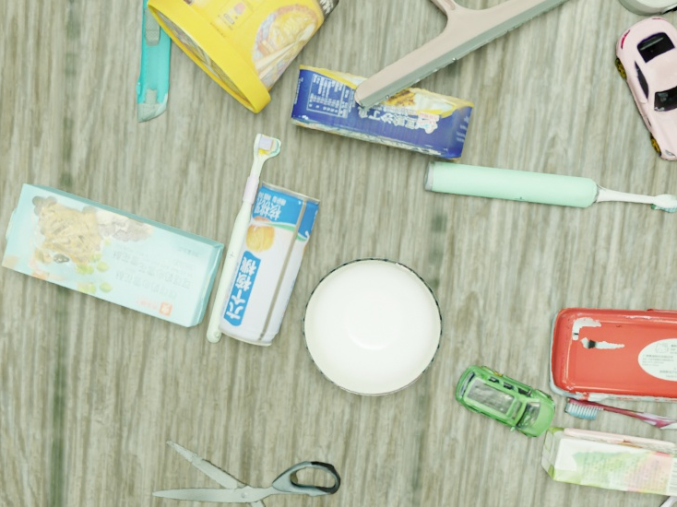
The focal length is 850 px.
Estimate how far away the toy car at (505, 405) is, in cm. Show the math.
Edge pixels: (459, 379), (552, 421)
Actual span ≈ 9.1 cm
Span in the image = √((552 - 459)² + (421 - 379)²) = 102 px
Depth = focal length × actual span / span in the image = 850 × 9.1 / 102 = 75.8 cm
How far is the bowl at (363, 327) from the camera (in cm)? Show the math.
Edge pixels: (303, 327), (441, 327)
Actual span ≈ 11.9 cm
Span in the image = 441 - 303 = 138 px
Depth = focal length × actual span / span in the image = 850 × 11.9 / 138 = 73.3 cm
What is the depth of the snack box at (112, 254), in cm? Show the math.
Edge pixels: (9, 221), (211, 288)
Actual span ≈ 18.5 cm
Span in the image = √((211 - 9)² + (288 - 221)²) = 213 px
Depth = focal length × actual span / span in the image = 850 × 18.5 / 213 = 73.8 cm
